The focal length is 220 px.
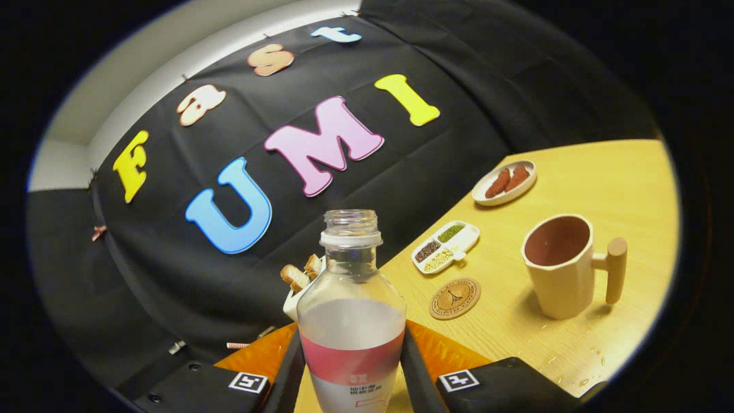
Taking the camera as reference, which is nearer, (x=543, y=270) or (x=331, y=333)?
(x=331, y=333)

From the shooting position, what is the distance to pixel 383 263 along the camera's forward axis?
2.348ft

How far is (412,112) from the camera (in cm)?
80.7

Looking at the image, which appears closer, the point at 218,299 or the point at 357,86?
the point at 218,299

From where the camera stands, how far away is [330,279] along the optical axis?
4.16 inches

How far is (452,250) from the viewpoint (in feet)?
1.45

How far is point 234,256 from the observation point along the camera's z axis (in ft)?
2.10

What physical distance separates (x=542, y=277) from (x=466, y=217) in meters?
0.43

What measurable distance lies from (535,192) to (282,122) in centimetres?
82.0

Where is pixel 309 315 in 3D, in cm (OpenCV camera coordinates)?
(-2.9, 6.2, 9.7)

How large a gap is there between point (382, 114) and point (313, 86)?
307 millimetres

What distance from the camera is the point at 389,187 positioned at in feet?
2.45

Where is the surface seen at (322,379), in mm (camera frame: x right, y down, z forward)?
(-24, 113, 90)

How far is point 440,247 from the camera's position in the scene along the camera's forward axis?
475 mm

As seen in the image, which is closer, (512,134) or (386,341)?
(386,341)

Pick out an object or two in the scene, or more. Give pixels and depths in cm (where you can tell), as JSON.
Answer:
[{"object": "desk", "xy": [528, 345]}, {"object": "juice bottle", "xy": [351, 324], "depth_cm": 9.1}]

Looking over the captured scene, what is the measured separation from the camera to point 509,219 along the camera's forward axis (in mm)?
437
